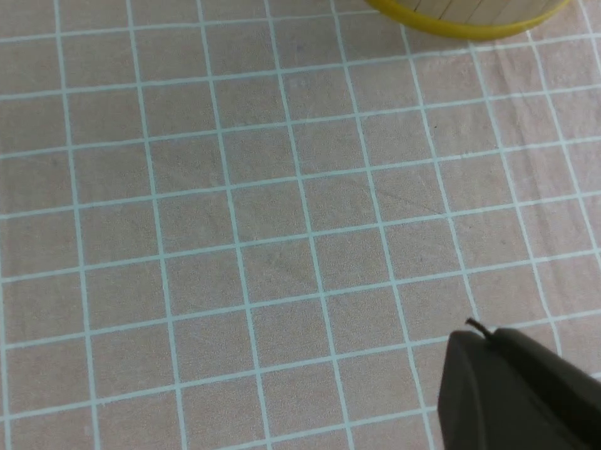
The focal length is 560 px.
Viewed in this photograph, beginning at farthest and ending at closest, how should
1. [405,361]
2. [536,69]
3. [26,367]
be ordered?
[536,69]
[405,361]
[26,367]

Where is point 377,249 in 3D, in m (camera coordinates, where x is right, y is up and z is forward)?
(0.050, -0.016, 0.370)

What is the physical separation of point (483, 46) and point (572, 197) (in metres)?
0.125

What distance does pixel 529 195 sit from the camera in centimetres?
39.6

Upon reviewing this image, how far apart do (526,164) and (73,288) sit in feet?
1.018

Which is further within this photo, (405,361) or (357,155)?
(357,155)

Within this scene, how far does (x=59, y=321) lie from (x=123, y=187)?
0.091 m

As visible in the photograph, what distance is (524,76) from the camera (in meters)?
0.421

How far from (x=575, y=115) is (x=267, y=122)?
0.220 m

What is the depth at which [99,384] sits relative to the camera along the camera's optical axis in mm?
322

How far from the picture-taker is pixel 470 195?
39.0cm

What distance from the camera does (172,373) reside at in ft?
1.082

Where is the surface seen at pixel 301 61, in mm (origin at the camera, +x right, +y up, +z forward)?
(0, 115, 399)

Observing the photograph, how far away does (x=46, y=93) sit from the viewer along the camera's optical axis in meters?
0.365

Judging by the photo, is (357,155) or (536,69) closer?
(357,155)

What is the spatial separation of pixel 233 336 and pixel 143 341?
0.053 m

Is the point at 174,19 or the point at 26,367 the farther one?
the point at 174,19

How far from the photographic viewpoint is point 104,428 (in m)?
0.316

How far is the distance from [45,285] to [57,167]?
0.076 metres

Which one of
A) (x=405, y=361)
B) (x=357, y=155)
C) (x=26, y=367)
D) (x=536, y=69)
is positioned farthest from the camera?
(x=536, y=69)

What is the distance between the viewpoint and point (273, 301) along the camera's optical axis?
1.150 ft

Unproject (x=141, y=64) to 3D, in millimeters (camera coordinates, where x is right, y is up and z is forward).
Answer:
(-108, 109, 380)

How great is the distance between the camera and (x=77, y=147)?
1.175 feet
